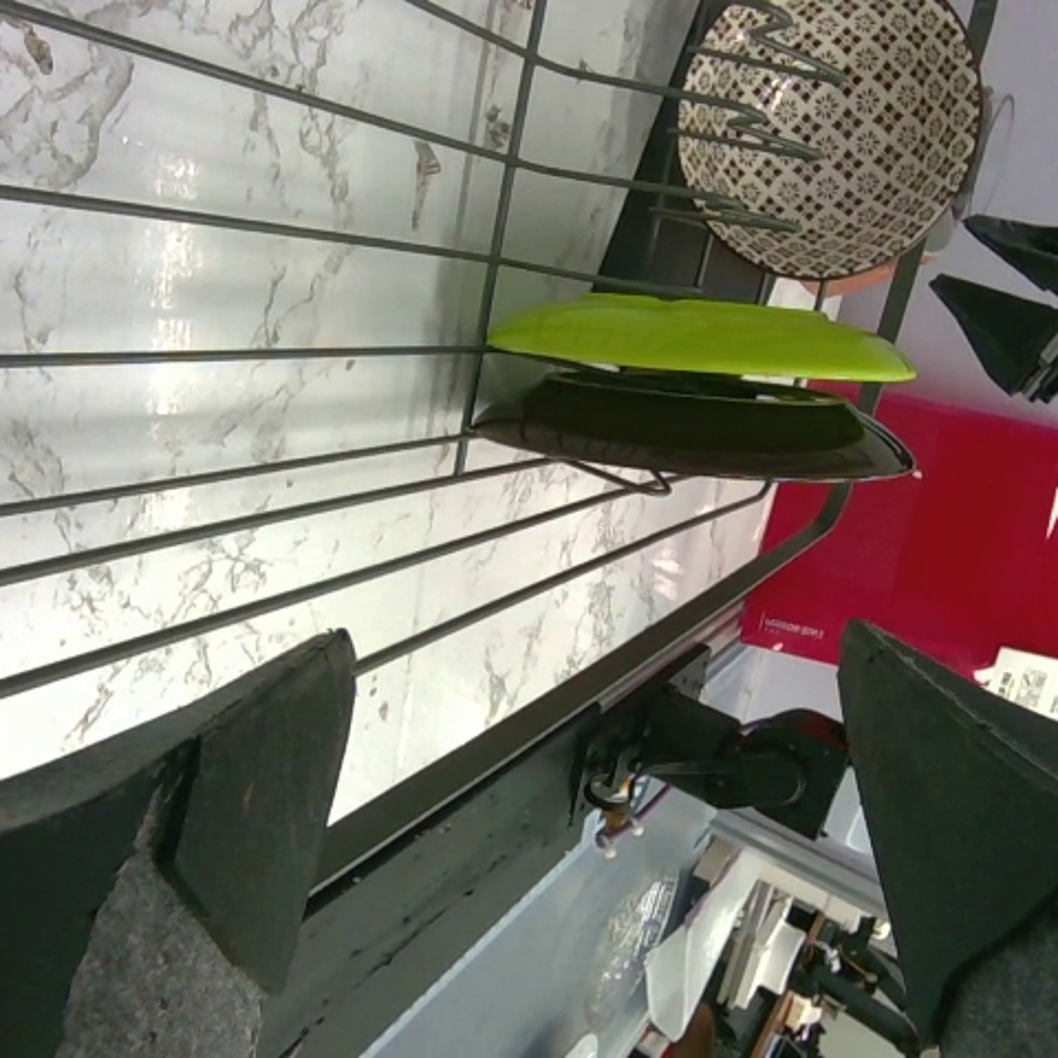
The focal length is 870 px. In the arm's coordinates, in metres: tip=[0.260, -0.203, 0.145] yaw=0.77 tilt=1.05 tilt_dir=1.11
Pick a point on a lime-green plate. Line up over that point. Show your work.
Lime-green plate: at (600, 329)
Where the gripper would land: (110, 446)
Gap right in the picture: about 0.122 m
Gap up in the picture: about 0.003 m
Picture right, in the arm's axes = (cos(yaw), sin(yaw)) = (cos(0.77), sin(0.77)) = (0.718, 0.696)
Picture up, in the arm's axes = (-sin(yaw), cos(yaw)) = (-0.696, 0.718)
Move = gap right * picture right + gap up * picture up = 0.122 * (0.718, 0.696) + 0.003 * (-0.696, 0.718) = (0.086, 0.087) m
New position = tip + move = (0.260, -0.203) + (0.086, 0.087) = (0.346, -0.116) m
Distance to move = sqrt(0.086^2 + 0.087^2) = 0.122 m
Already lined up (within 0.02 m)? 0.122 >= 0.02, so no
